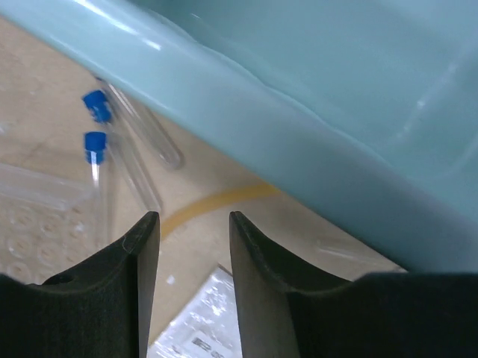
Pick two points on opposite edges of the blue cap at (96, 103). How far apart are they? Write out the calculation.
True size ≈ 1.8 cm
Endpoints: (91, 92), (106, 121)
Size in the image = sqrt((106 - 91)^2 + (121 - 92)^2) = 33 px
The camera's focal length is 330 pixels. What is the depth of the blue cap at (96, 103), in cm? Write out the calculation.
Distance from the camera = focal length * true size / size in the image = 330 * 1.8 / 33 = 18.0 cm
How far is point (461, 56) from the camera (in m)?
0.162
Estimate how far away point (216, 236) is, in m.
0.208
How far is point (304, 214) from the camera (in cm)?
19.7
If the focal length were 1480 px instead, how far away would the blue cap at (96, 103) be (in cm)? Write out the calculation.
Distance from the camera = focal length * true size / size in the image = 1480 * 1.8 / 33 = 80.7 cm
